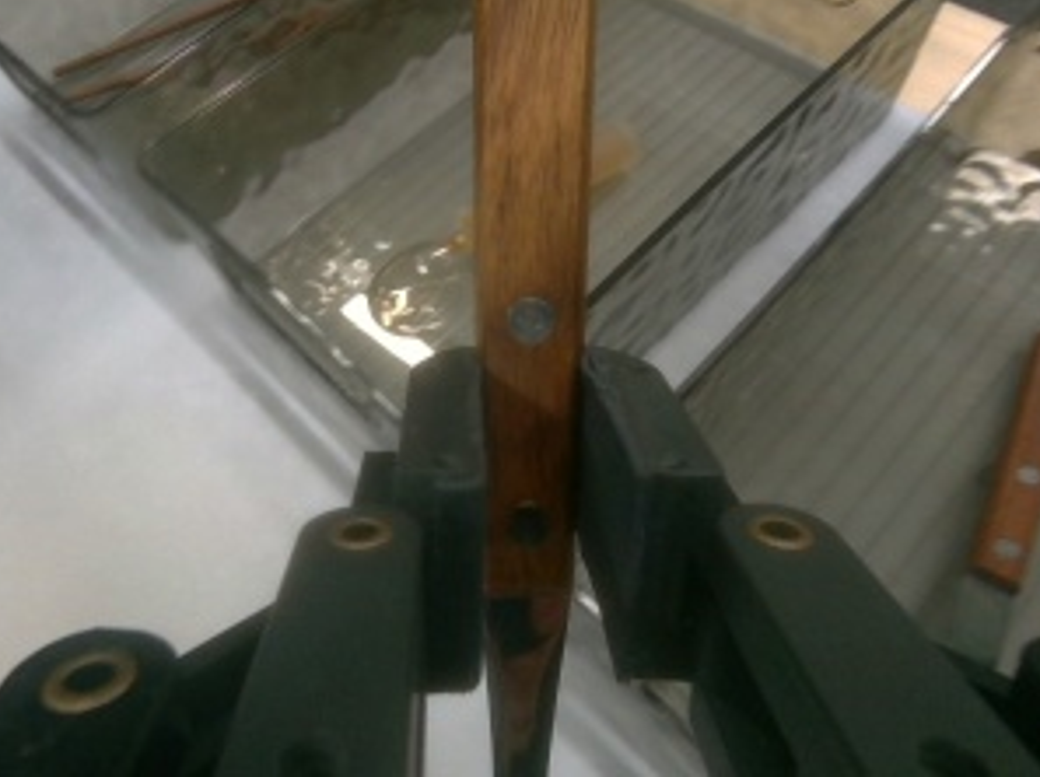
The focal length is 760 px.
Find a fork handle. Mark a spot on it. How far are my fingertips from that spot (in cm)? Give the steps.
Where the fingertips would meet: at (521, 416), depth ≈ 11.2 cm
Fork handle: at (534, 201), depth ≈ 8.5 cm
Ahead = object depth - fingertip depth = 8.5 - 11.2 = -2.7 cm
Right of the fingertips ≈ -0.1 cm
Down from the fingertips ≈ -2.6 cm
Distance = √(ahead² + right² + down²) = √((-2.7)² + (-0.1)² + (-2.6)²) = 3.7 cm
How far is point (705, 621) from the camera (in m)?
0.07
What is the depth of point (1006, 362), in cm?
26.2
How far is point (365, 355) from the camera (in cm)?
29.4
